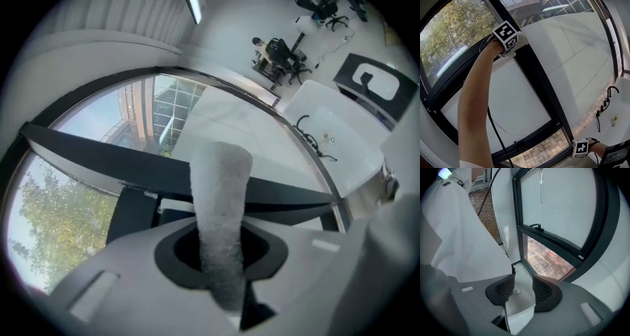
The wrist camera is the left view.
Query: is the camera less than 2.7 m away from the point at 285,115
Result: Yes
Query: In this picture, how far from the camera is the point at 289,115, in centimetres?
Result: 113.9 cm
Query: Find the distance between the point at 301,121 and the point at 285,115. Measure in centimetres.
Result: 25.3 cm
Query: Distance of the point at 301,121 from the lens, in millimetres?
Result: 1008 mm
